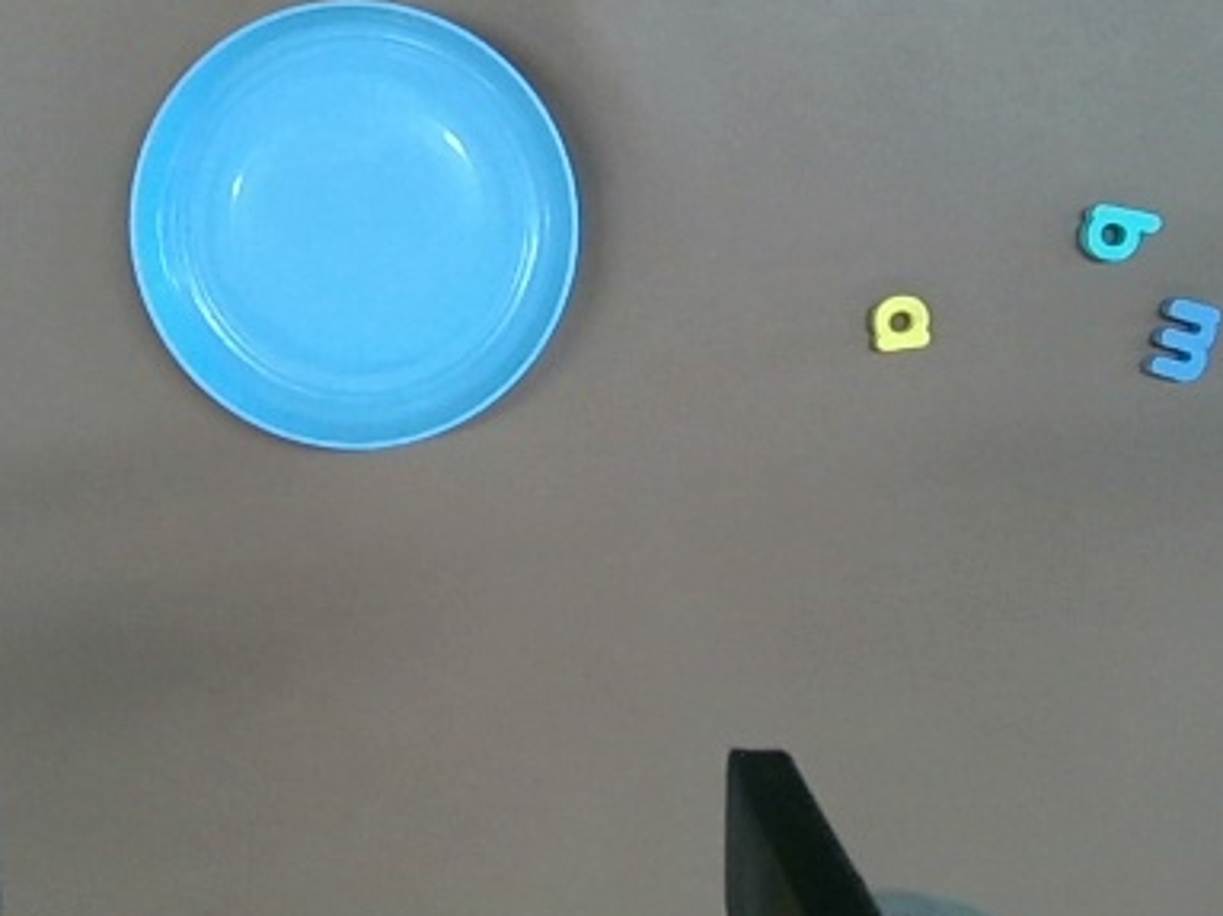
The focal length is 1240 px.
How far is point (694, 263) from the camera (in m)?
0.568
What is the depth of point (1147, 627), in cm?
58.6
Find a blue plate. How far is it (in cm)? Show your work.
Location: (352, 202)
Edge pixels: (354, 1), (354, 448)
Apparent span = 448 - 1 = 447 px
Real span ≈ 19.8 cm
Distance from the camera = focal length · real span / apparent span = 1240 · 19.8 / 447 = 54.9 cm
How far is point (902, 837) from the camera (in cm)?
59.9
